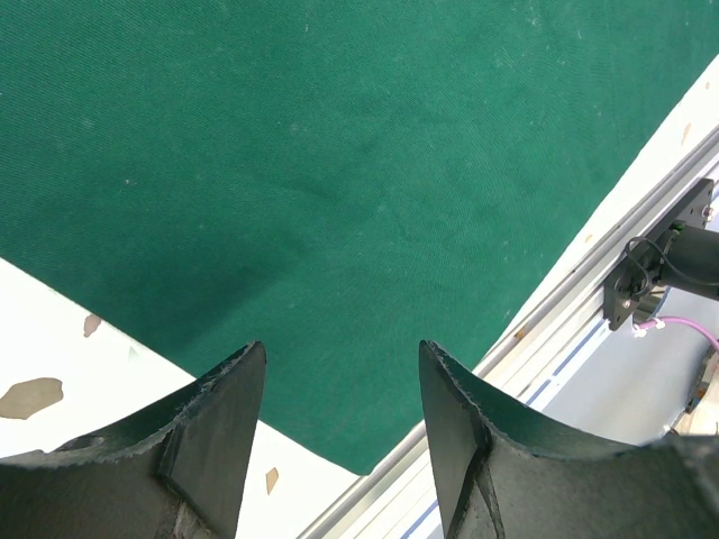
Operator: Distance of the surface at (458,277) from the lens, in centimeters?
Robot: The camera is 26.3 centimeters from the surface at (458,277).
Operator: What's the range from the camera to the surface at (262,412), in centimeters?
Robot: Close to 20.5 centimeters.
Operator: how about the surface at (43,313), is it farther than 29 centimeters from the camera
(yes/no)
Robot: no
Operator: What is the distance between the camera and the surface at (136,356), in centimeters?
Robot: Roughly 16.2 centimeters.
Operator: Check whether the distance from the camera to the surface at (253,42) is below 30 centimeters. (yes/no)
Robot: yes
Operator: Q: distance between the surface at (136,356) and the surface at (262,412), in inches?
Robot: The distance is about 2.6 inches.
